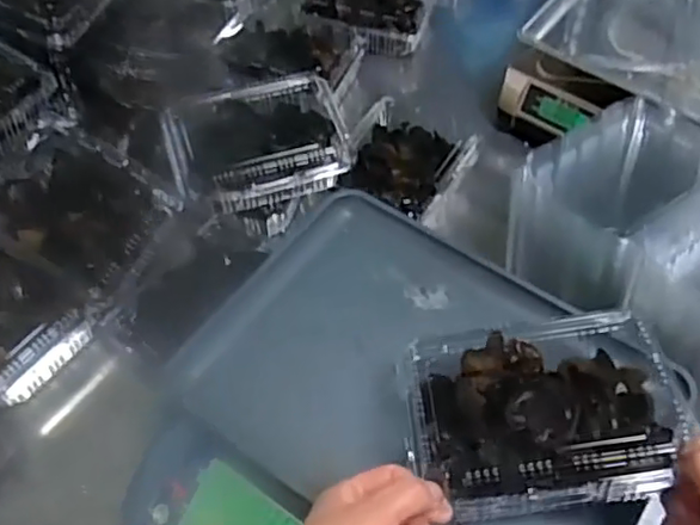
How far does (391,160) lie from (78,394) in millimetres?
393

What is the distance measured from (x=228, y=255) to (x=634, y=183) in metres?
0.405

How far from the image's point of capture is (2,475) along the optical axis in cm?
65.7

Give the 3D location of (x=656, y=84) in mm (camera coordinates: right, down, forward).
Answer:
(310, -179, 727)

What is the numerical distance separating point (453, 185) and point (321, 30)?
285 mm

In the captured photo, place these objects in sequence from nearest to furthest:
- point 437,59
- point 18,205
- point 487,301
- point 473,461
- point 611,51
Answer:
point 473,461 < point 487,301 < point 18,205 < point 611,51 < point 437,59

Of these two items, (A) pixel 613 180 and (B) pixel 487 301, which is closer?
(B) pixel 487 301

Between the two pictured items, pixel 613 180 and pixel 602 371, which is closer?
pixel 602 371

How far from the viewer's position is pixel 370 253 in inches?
23.94

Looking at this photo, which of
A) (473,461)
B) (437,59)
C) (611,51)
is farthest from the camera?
(437,59)

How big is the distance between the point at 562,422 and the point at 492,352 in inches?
2.83

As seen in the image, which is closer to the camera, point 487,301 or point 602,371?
point 602,371

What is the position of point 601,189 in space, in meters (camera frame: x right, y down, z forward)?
(0.249, -0.072, 0.707)

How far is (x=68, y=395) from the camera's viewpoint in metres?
0.677

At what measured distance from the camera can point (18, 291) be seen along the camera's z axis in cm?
71.3

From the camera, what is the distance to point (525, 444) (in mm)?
418

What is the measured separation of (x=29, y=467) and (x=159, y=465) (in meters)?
0.178

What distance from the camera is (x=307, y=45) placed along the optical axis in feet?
3.026

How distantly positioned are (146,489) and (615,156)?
0.523m

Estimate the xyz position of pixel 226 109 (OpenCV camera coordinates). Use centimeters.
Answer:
(-12.5, -15.5, 74.7)

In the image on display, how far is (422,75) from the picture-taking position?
39.19 inches

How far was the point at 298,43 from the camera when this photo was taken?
923mm

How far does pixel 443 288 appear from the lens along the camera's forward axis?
586 millimetres
